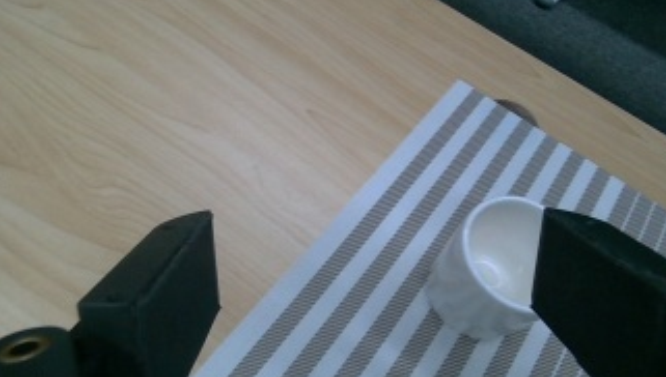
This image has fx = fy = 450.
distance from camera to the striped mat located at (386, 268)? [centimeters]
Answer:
28.2
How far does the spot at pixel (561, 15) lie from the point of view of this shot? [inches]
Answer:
57.0
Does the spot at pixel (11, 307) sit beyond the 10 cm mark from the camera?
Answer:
yes
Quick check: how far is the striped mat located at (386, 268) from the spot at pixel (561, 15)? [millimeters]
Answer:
1487
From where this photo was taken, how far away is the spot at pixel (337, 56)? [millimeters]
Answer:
369
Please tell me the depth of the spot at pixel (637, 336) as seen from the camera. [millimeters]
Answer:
68
